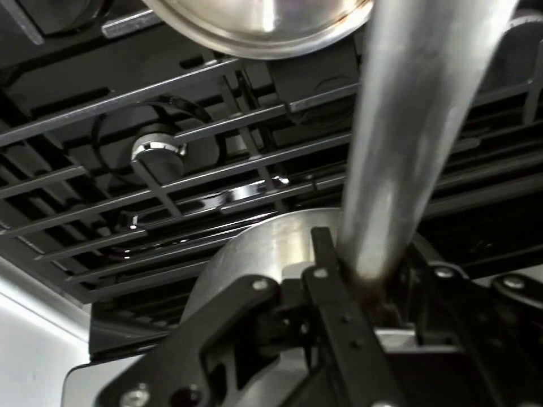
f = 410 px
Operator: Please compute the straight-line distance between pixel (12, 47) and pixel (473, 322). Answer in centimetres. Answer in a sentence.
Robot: The 3D distance between pixel (12, 47) and pixel (473, 322) comes to 35.3 centimetres.
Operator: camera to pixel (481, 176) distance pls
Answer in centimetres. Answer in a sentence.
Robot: Pixel (481, 176) is at a depth of 42.9 centimetres.
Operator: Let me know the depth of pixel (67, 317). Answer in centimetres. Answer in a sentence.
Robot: Measured from the camera, pixel (67, 317) is 60.4 centimetres away.
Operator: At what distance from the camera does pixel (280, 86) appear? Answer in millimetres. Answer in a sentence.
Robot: Seen from the camera, pixel (280, 86) lies at a depth of 356 millimetres.
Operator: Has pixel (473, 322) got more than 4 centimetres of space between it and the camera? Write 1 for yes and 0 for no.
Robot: 1
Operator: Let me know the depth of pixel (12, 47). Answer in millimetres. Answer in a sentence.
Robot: Pixel (12, 47) appears at a camera distance of 313 millimetres.
